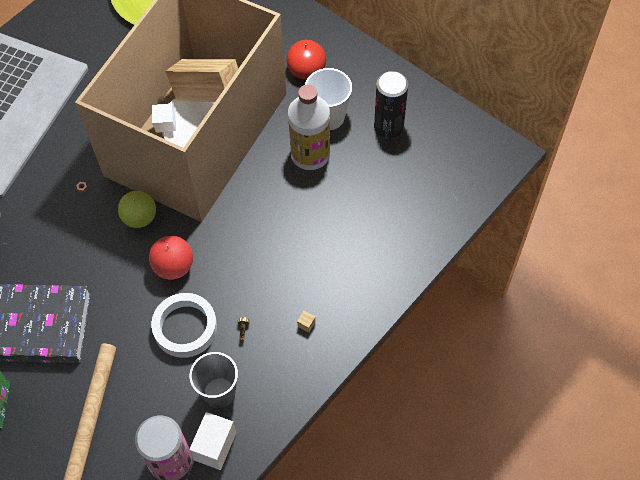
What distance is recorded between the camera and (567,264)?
2341 mm

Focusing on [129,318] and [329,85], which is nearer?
[129,318]

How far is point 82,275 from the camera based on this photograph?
1673 millimetres

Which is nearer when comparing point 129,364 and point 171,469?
point 171,469

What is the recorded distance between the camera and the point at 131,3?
6.342 ft

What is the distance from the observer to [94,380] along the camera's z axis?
1.560 m

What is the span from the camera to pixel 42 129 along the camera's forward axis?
1795 mm

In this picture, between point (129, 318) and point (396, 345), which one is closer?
point (129, 318)

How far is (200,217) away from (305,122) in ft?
0.794

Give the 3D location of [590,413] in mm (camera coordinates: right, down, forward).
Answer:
(583, 374, 2174)

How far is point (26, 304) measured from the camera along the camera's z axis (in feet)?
5.309

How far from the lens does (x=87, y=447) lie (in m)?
1.517

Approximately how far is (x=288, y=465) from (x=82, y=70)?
35.95 inches

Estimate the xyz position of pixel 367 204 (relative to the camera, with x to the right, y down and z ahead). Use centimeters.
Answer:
(8.1, -6.1, 172.8)

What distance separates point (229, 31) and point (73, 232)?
1.435 ft

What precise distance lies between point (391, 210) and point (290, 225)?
0.572ft

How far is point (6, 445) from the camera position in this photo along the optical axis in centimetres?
153.9
